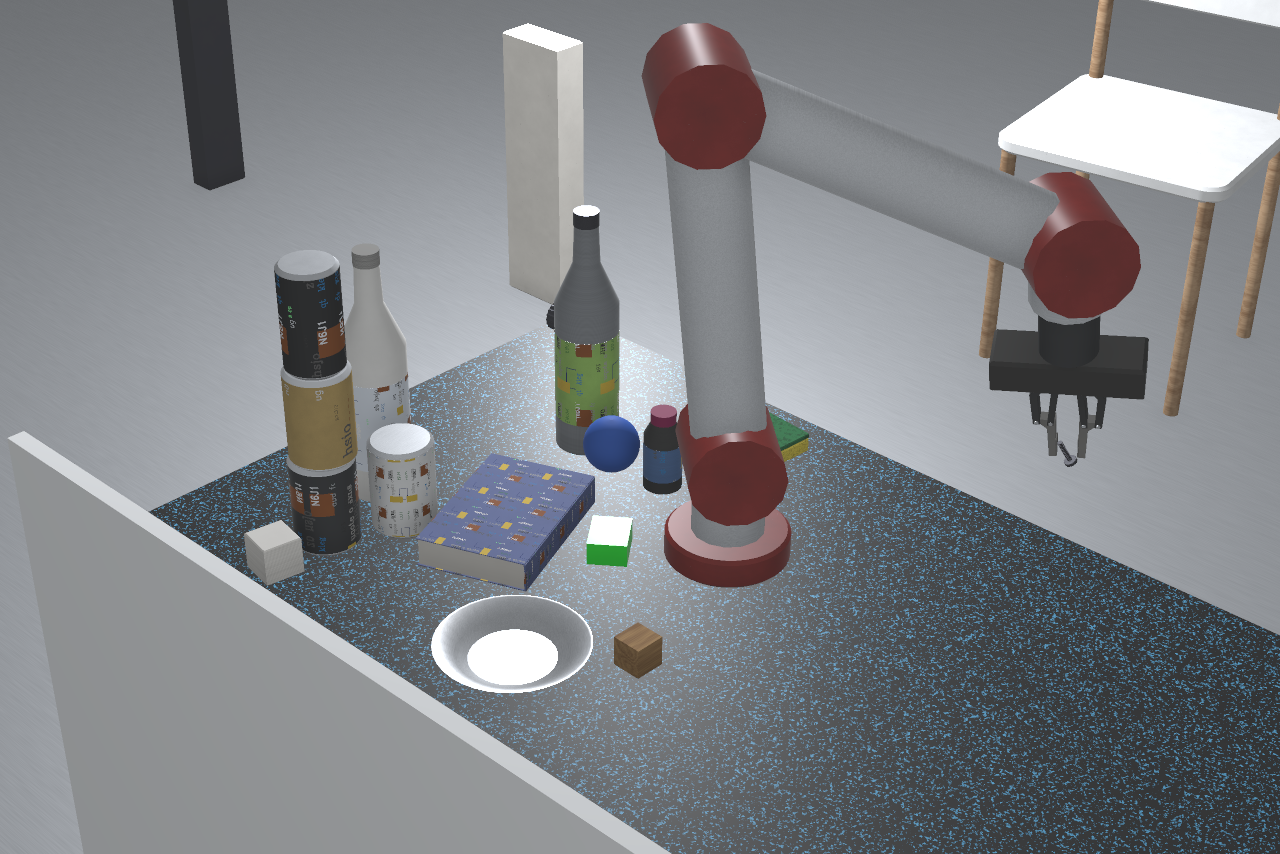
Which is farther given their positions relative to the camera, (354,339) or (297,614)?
(354,339)

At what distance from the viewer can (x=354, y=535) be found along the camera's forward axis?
2129 millimetres

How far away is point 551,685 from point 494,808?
11.03 inches

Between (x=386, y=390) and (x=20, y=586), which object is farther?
(x=20, y=586)

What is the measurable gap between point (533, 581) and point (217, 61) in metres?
2.577

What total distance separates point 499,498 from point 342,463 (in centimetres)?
19.1

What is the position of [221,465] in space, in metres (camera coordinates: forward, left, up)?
(3.427, 0.739, -0.068)

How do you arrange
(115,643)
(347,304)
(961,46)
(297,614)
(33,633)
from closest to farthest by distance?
(297,614)
(115,643)
(33,633)
(347,304)
(961,46)

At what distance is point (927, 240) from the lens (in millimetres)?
4250

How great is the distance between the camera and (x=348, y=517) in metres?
2.110

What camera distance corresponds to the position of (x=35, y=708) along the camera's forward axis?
284.7 cm

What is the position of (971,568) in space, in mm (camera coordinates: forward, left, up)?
(2117, -361, -154)

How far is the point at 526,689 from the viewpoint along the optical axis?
6.220 ft

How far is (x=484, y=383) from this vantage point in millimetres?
2457

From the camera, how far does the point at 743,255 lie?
1916mm

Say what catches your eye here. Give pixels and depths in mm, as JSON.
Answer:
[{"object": "can", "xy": [402, 479], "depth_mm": 2111}]

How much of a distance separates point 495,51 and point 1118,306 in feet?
6.608

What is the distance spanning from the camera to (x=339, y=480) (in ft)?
6.823
